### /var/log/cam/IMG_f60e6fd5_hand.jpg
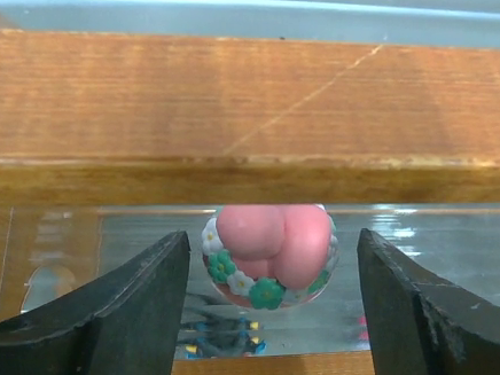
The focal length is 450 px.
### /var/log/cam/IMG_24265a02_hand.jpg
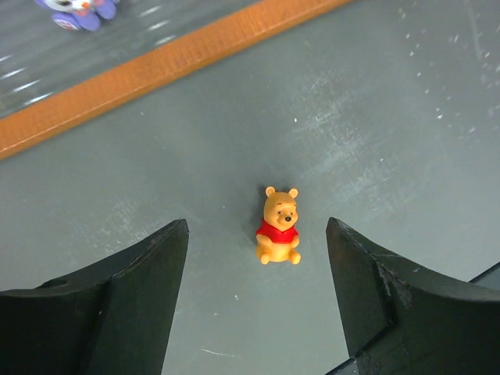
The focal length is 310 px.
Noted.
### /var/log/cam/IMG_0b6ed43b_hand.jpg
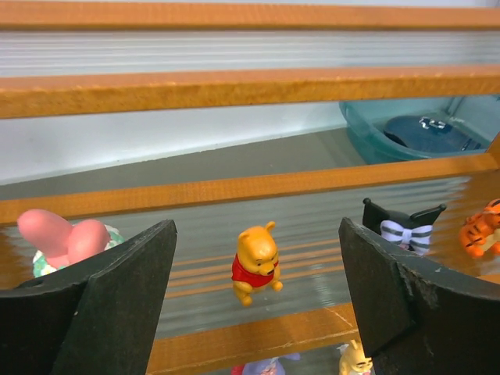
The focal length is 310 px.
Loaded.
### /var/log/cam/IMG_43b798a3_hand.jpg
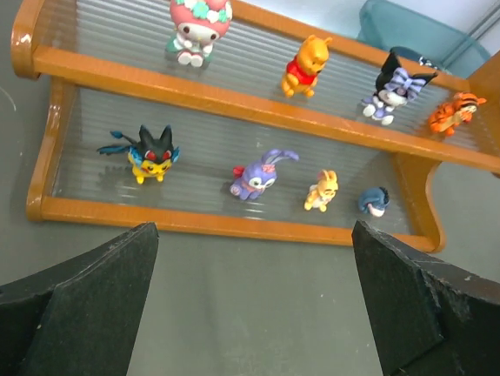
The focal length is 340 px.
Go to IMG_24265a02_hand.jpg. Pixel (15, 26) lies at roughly 191 mm from the camera.
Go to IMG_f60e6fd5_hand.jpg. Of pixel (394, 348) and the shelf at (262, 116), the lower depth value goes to the shelf at (262, 116).
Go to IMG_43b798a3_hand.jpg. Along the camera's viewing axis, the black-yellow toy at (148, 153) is 312 mm out.
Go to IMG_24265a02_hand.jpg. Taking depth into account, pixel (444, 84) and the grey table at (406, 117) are 38 mm apart.
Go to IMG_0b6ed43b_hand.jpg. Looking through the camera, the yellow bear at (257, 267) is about 174 mm away.
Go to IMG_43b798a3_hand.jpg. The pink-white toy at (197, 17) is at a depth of 230 mm.
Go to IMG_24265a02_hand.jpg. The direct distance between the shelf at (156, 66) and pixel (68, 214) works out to 123 mm.
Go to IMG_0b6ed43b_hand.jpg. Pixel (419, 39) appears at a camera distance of 186 mm.
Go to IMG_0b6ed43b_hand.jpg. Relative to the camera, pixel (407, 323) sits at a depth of 82 mm.
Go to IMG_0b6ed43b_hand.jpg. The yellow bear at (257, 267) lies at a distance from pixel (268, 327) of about 36 mm.
